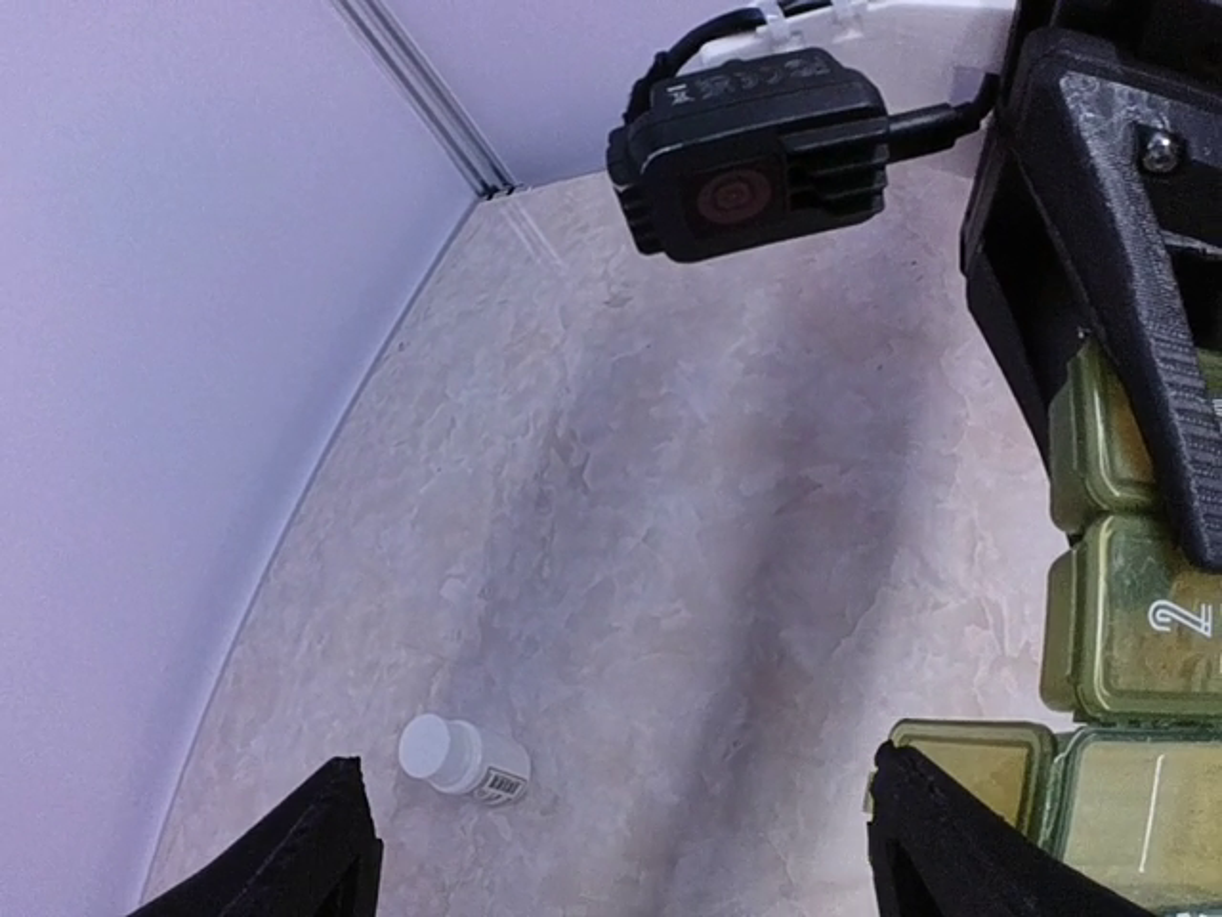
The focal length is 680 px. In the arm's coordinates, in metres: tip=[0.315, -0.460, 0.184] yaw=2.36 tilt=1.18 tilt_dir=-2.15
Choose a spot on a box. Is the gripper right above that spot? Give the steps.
Box: pixel (1131, 640)
Going straight down, the gripper lands at: (827, 852)
Offset right in the image: about 0.076 m
Offset up in the image: about 0.003 m
Image right, in the arm's axes = (cos(yaw), sin(yaw)) = (cos(2.36), sin(2.36)) = (-0.710, 0.704)
Image up, in the arm's axes = (-sin(yaw), cos(yaw)) = (-0.704, -0.710)
Move = offset right * image right + offset up * image up = 0.076 * (-0.710, 0.704) + 0.003 * (-0.704, -0.710) = (-0.056, 0.051) m
Target = tip + move = (0.315, -0.460) + (-0.056, 0.051) = (0.259, -0.409) m
Distance to move = sqrt((-0.056)^2 + 0.051^2) = 0.076 m
Lined up (within 0.02 m)? 0.076 >= 0.02, so no
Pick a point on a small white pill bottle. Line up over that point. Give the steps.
Small white pill bottle: pixel (459, 757)
Going straight down, the gripper lands at: (827, 852)
Offset right in the image: about -0.133 m
Offset up in the image: about 0.045 m
Image right, in the arm's axes = (cos(yaw), sin(yaw)) = (cos(2.36), sin(2.36)) = (-0.710, 0.704)
Image up, in the arm's axes = (-sin(yaw), cos(yaw)) = (-0.704, -0.710)
Move = offset right * image right + offset up * image up = -0.133 * (-0.710, 0.704) + 0.045 * (-0.704, -0.710) = (0.063, -0.126) m
Target = tip + move = (0.315, -0.460) + (0.063, -0.126) = (0.378, -0.586) m
Distance to move = sqrt(0.063^2 + (-0.126)^2) = 0.141 m
Already lined up (within 0.02 m)? 0.141 >= 0.02, so no
